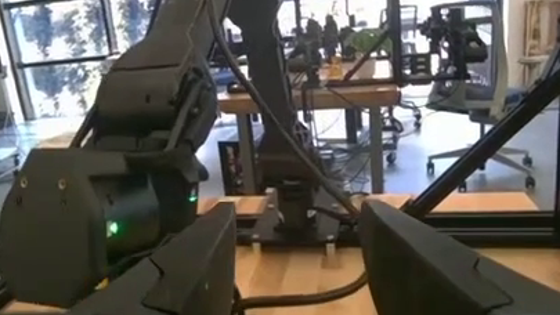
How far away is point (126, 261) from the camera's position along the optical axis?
23.3 cm

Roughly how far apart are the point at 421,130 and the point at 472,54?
7.561 feet

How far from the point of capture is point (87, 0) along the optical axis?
4.64m

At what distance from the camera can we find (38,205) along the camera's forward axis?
21.3cm

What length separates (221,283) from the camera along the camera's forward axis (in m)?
0.08

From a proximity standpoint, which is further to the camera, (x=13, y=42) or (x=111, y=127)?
(x=13, y=42)

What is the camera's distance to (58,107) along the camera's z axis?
4964 mm

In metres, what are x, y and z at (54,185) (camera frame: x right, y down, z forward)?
(-0.109, 0.014, 0.211)

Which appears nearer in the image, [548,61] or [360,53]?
[548,61]

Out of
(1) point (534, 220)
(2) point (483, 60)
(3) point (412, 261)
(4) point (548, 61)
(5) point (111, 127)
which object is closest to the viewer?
(3) point (412, 261)

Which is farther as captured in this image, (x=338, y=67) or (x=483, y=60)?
(x=338, y=67)

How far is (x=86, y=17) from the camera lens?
184.78 inches

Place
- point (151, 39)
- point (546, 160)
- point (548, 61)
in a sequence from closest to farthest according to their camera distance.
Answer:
point (151, 39) < point (548, 61) < point (546, 160)

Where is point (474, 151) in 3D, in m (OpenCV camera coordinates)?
(0.247, -0.009, 0.579)

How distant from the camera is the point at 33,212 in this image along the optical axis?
0.21m

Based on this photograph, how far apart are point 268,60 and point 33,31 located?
5217 mm

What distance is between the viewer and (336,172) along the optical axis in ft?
8.96

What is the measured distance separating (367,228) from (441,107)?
300.3 cm

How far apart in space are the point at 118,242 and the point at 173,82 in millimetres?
106

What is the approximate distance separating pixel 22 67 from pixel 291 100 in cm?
526.9

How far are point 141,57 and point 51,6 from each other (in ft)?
17.20

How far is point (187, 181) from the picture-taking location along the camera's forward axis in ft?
0.92

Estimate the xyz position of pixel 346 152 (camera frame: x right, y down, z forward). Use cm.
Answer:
(44.5, -3.7, 307.3)
